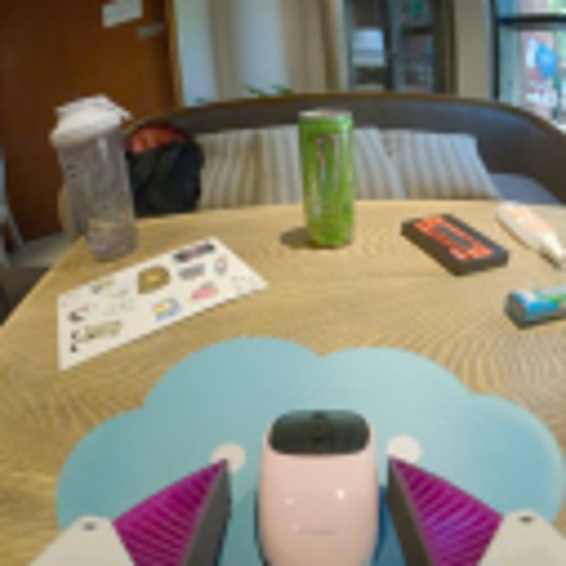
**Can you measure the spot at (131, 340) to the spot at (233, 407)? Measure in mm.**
134 millimeters

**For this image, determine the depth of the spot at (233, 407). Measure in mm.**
251 millimeters

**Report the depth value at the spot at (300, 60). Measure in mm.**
2419 millimeters

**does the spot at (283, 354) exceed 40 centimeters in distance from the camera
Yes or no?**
no

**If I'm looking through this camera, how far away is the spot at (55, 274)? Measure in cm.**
48.2 centimeters

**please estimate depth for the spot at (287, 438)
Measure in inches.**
7.2 inches

